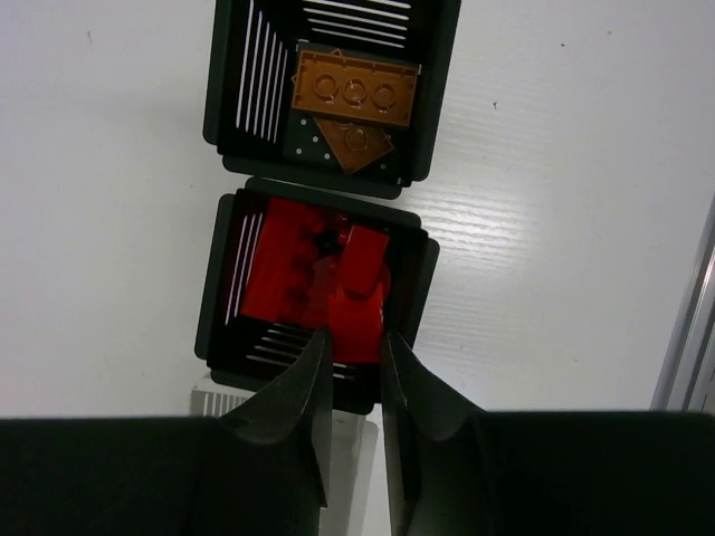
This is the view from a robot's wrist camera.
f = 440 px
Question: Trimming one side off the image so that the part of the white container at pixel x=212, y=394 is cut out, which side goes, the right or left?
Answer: Left

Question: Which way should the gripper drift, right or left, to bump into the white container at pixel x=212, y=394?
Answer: Left

